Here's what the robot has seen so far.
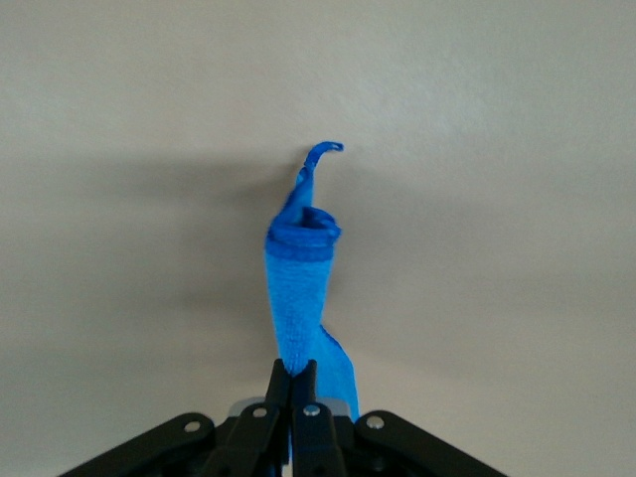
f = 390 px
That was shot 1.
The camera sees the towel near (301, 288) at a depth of 14cm.
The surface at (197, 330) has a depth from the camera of 31cm.
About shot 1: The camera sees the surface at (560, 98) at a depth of 27cm.
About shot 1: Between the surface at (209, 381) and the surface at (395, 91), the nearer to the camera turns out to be the surface at (395, 91).
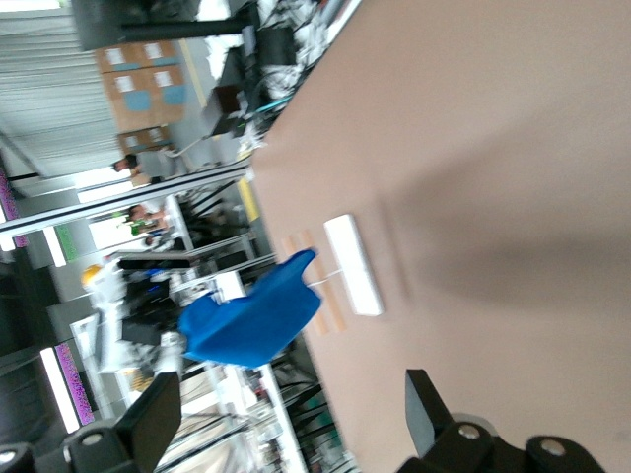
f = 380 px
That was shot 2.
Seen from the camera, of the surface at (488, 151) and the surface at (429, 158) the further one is the surface at (429, 158).
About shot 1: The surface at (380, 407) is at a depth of 32cm.
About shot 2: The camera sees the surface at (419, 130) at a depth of 60cm.
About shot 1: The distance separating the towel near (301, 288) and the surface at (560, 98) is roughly 24cm.
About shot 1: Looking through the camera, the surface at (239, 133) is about 27cm away.
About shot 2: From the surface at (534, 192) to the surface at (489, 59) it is 17cm.
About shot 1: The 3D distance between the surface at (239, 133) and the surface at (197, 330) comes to 16cm.
